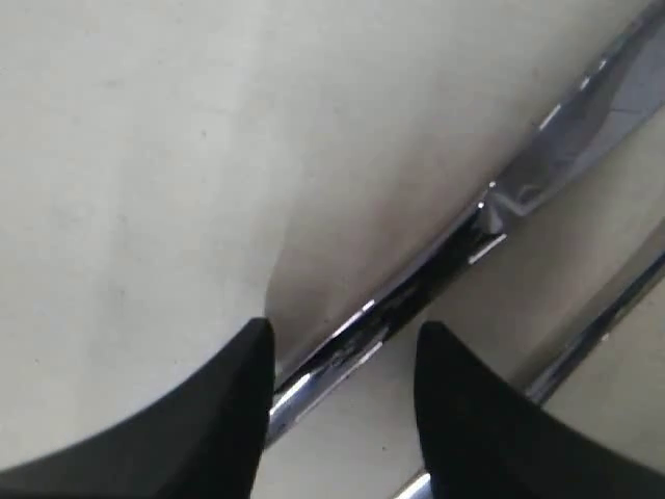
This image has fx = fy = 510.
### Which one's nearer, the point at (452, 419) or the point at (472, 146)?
The point at (452, 419)

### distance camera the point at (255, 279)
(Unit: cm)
12.6 cm

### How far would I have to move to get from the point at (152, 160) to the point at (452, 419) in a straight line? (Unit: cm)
8.6 cm

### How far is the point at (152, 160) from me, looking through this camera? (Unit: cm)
12.1 cm

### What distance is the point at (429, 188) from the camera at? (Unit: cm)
11.8 cm

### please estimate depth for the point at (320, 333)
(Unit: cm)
12.9 cm

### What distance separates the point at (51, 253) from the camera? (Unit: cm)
12.8 cm

